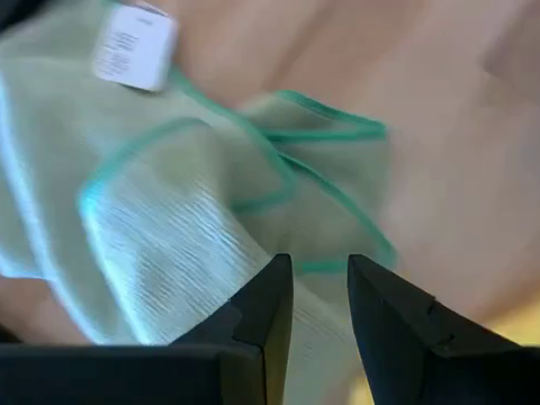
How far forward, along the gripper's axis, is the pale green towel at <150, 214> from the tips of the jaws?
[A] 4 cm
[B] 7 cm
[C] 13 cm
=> A
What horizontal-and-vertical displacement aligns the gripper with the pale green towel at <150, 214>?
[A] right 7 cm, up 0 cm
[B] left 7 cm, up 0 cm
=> B
